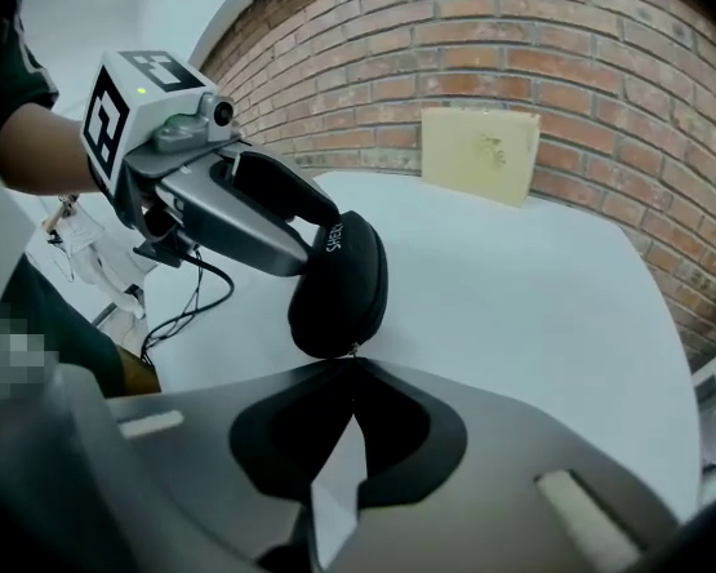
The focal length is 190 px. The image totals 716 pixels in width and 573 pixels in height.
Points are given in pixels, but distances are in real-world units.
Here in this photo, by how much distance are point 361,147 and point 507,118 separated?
15.20 inches

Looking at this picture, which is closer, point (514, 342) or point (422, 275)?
point (514, 342)

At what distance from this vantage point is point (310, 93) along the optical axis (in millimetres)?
426

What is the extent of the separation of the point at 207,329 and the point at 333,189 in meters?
0.41

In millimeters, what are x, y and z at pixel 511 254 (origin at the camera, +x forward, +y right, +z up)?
(209, 195, 36)

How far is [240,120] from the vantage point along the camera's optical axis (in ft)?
2.20

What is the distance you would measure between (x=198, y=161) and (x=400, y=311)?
0.20 meters

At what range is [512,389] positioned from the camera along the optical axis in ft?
0.38

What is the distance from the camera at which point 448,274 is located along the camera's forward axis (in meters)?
0.21

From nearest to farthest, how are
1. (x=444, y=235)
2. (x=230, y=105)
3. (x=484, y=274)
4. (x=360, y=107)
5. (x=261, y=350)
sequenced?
(x=230, y=105), (x=261, y=350), (x=484, y=274), (x=444, y=235), (x=360, y=107)

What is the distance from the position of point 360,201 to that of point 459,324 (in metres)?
0.30

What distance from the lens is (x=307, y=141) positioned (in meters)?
0.56

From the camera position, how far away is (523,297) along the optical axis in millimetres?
166

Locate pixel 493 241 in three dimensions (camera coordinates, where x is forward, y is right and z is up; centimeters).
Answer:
(23.0, 18.5, 5.7)

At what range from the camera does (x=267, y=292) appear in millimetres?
220

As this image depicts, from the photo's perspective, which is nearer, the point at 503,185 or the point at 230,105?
the point at 230,105

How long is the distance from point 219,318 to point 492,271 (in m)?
0.32

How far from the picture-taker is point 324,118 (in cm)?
46.8

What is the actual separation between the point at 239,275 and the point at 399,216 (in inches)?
10.43

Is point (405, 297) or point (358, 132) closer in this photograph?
point (405, 297)

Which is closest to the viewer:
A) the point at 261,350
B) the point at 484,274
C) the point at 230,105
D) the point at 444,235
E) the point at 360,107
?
the point at 230,105

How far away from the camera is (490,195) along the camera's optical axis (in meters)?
0.31

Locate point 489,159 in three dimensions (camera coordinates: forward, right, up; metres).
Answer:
(0.267, 0.239, 0.222)
